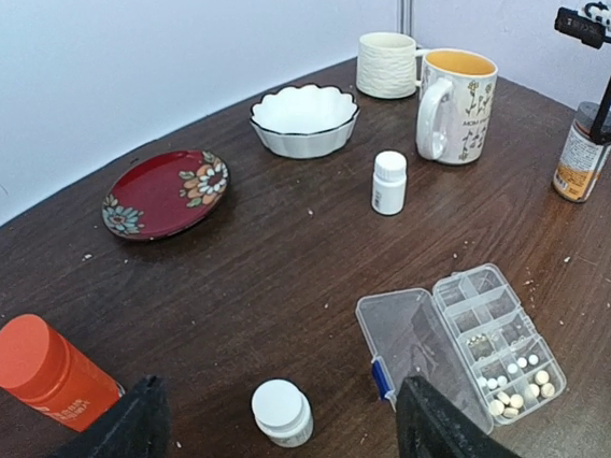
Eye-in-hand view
### Considering the pills and the white-capped bottle at (280, 413), which is closer to the gripper's fingertip position?
white-capped bottle

### is the orange-capped bottle at (40, 372) too far away for the fingertips if they can only reach 7 centimetres?
yes

